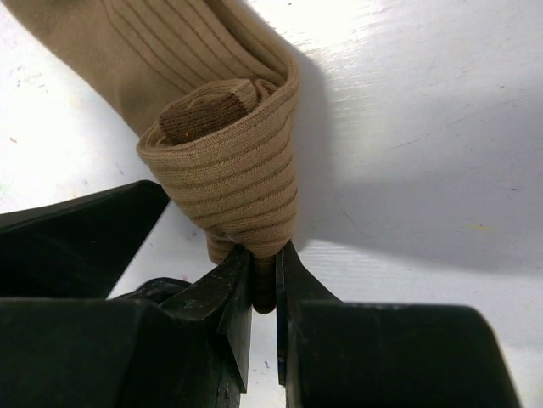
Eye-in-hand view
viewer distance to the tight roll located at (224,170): 4.3in
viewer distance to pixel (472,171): 4.4in
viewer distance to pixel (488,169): 4.4in
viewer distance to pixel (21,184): 9.4in
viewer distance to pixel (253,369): 3.8in
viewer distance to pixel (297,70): 4.5in
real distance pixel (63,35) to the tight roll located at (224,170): 4.3in
